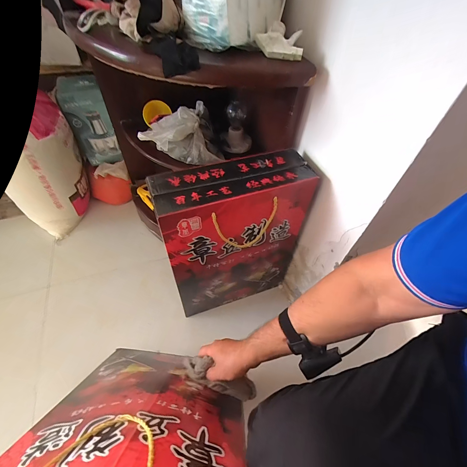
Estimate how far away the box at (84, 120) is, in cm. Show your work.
Edge pixels: (71, 76), (102, 163)
True size ≈ 34.8 cm
Apparent size = √((102 − 71)² + (163 − 76)²) = 92 px
Focal length ≈ 250 px
Distance = focal length × true size / apparent size = 250 × 34.8 / 92 = 94.6 cm
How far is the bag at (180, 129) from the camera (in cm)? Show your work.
Edge pixels: (137, 136), (204, 111)
True size ≈ 20.1 cm
Apparent size = √((204 − 137)² + (136 − 111)²) = 72 px
Distance = focal length × true size / apparent size = 250 × 20.1 / 72 = 69.8 cm
